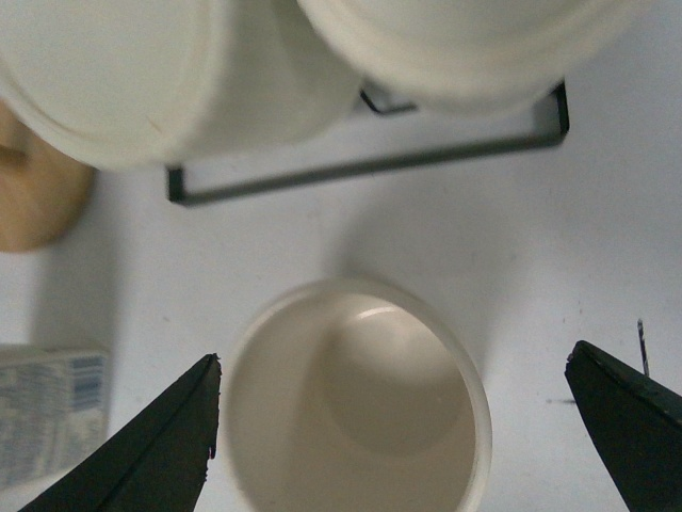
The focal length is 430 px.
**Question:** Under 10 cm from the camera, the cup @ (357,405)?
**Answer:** no

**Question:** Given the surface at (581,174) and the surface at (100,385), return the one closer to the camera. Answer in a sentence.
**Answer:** Looking at the surface at (581,174) and the surface at (100,385), the camera sits closer to the surface at (581,174).

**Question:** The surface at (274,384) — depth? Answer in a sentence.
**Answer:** Relative to the camera, the surface at (274,384) sits at a depth of 16.7 cm.

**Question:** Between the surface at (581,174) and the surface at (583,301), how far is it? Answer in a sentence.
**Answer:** The distance of the surface at (583,301) from the surface at (581,174) is about 6.0 cm.

